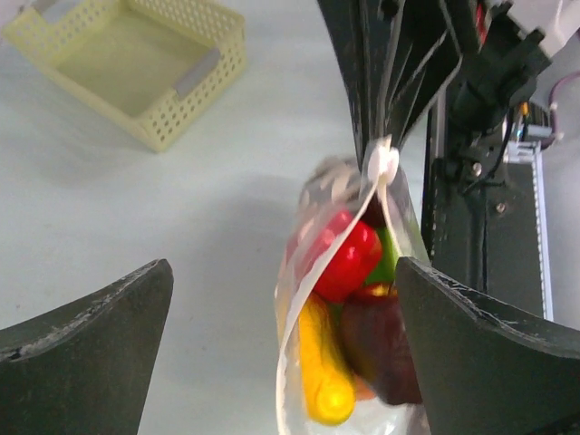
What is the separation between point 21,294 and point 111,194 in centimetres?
15.8

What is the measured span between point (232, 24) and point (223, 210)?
26.4 centimetres

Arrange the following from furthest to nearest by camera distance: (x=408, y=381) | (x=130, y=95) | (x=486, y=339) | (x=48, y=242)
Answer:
(x=130, y=95)
(x=48, y=242)
(x=408, y=381)
(x=486, y=339)

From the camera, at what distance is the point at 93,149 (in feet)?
1.780

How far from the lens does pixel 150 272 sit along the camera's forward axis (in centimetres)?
12.7

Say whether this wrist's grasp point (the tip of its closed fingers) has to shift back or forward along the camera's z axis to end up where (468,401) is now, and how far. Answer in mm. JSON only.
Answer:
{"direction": "back", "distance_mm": 59}

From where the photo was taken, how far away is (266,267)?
0.457 meters

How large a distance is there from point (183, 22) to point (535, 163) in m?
0.543

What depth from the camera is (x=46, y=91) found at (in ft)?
1.954

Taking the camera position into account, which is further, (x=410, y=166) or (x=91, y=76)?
(x=91, y=76)

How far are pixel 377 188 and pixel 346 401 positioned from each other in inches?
6.04

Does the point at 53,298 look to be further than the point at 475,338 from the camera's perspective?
Yes

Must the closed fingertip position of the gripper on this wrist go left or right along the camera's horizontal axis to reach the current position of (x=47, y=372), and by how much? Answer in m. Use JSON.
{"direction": "left", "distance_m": 0.042}

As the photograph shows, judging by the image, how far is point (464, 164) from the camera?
486 mm

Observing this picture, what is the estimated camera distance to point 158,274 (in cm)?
13.2

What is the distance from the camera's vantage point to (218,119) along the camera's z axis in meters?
0.551

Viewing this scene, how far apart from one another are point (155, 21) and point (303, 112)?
1.037ft

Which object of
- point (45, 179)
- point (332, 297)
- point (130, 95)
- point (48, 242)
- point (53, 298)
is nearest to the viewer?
point (332, 297)

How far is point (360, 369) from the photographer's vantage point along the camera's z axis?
0.257 meters

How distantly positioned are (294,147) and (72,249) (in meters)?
0.312

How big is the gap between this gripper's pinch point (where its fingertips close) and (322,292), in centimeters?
14.4

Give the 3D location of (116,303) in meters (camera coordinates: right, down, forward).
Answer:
(-0.045, 0.022, 0.100)

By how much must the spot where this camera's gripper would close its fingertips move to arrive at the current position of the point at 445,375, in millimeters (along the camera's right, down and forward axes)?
(44, 23, -46)

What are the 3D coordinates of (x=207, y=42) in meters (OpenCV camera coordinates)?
(-0.127, -0.271, 0.599)

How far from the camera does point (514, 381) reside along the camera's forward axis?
7.2cm

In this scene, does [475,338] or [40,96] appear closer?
[475,338]

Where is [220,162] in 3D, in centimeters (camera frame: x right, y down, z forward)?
(-9.3, -7.3, 52.0)
